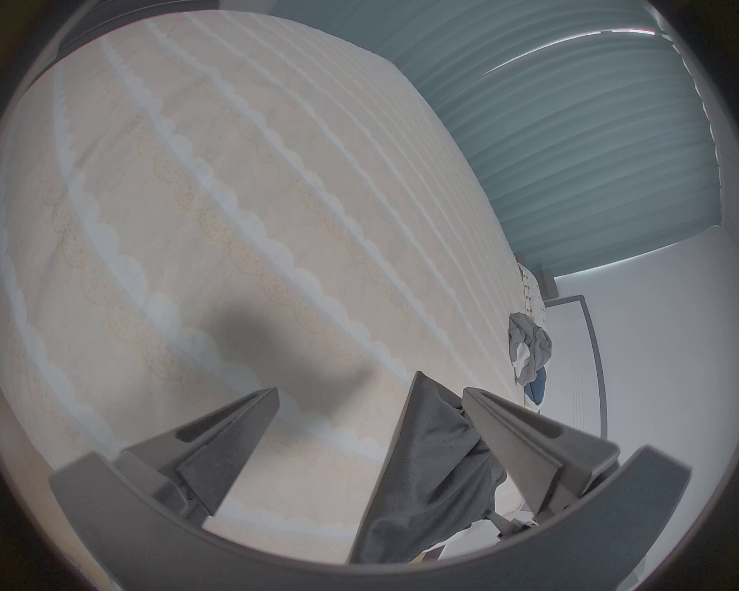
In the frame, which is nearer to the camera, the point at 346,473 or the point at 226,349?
the point at 226,349

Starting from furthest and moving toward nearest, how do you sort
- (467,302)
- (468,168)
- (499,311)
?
1. (468,168)
2. (499,311)
3. (467,302)

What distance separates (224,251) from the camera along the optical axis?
0.106 m

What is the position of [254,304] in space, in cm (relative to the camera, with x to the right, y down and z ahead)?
(-7.0, 0.5, 11.4)

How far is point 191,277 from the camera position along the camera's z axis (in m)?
0.091

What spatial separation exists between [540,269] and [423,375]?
2.001 m

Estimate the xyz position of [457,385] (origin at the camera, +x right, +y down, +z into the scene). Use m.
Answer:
(0.127, 0.128, 0.257)

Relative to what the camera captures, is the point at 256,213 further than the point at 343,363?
No

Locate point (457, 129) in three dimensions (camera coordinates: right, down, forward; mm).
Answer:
(578, -1080, 990)

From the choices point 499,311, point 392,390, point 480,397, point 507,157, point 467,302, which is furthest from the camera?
point 507,157

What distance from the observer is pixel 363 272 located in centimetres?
18.2

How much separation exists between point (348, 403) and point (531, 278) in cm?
153.7

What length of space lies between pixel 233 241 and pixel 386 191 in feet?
0.635

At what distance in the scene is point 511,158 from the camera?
3.180ft

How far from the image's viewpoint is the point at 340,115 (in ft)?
0.694

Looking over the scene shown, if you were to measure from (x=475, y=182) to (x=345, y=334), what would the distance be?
1029 millimetres

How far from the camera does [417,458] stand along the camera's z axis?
0.491ft

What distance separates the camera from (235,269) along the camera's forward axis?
0.359 feet

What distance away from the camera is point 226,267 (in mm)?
106

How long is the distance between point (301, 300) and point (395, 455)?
0.512ft

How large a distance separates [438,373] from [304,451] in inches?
6.97

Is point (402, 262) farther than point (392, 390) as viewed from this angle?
Yes

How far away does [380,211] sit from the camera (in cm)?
21.8
